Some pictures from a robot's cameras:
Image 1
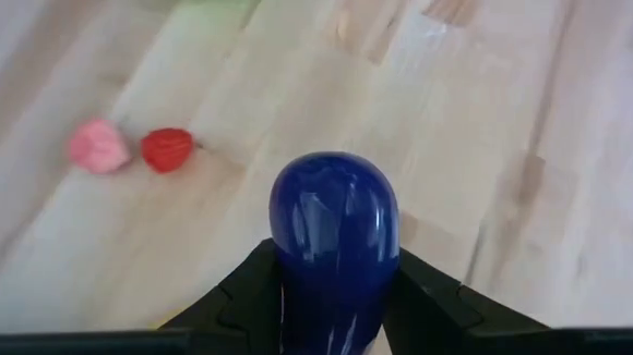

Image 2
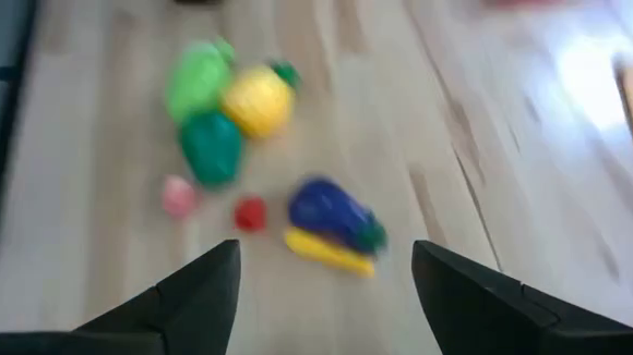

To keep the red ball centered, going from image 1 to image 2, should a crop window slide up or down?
down
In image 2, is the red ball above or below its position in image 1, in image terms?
below
